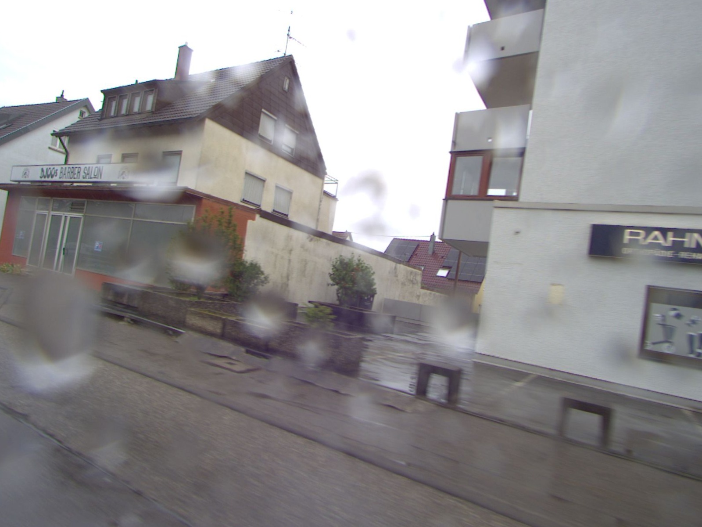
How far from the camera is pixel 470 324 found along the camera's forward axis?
19.6 metres

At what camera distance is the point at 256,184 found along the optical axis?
18.0 m

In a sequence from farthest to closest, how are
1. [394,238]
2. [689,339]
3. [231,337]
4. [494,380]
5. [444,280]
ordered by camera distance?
[394,238] > [444,280] > [494,380] > [689,339] > [231,337]

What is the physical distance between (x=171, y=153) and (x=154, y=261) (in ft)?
17.7

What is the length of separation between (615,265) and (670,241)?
0.97 metres

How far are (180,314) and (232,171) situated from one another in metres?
9.64

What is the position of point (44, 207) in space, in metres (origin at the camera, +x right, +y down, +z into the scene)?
(-12.20, -2.16, 16.73)

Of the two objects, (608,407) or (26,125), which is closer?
(608,407)

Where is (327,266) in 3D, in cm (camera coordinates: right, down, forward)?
(-98, 11, 1775)

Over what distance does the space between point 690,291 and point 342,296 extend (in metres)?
9.96

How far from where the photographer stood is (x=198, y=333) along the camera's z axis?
25.8ft

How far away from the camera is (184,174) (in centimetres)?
1572

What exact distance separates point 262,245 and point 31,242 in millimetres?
10139

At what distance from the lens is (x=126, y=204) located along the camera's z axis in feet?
45.9

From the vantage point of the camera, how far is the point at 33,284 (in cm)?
1304

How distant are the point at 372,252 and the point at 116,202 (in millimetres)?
11248

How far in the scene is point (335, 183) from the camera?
23.5 metres

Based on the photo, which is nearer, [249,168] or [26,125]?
[249,168]

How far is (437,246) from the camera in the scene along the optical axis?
48.5 meters

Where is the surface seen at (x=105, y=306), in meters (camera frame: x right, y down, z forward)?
(-5.54, 0.93, 9.51)

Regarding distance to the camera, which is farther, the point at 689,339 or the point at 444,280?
the point at 444,280

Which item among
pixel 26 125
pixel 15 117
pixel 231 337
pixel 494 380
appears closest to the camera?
pixel 231 337

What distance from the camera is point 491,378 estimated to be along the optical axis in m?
9.68
